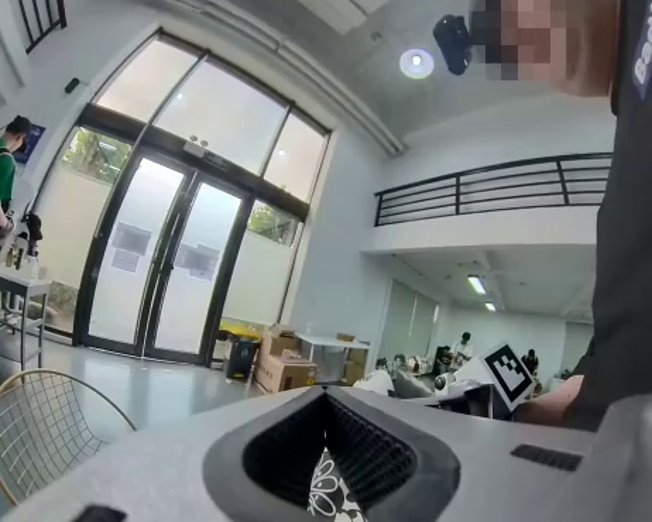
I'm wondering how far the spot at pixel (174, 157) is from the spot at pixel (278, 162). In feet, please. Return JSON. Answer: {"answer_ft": 5.0}
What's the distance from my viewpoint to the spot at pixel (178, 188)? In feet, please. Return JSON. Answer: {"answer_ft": 7.5}
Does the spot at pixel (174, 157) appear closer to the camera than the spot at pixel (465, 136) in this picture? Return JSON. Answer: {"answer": true}
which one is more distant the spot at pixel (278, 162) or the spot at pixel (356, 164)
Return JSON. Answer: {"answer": "spot at pixel (356, 164)"}
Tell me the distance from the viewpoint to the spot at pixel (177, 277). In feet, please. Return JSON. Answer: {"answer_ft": 7.4}
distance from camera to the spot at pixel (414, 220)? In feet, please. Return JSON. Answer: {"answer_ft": 10.6}
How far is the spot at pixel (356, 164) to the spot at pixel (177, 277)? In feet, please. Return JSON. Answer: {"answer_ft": 11.4}
